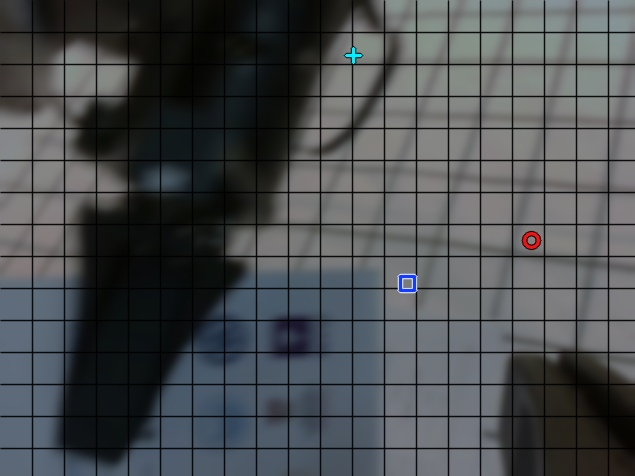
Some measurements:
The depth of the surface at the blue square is 0.358 m.
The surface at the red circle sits 0.347 m from the camera.
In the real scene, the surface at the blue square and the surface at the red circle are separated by 0.075 m, point to point.
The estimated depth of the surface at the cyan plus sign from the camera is 0.484 m.
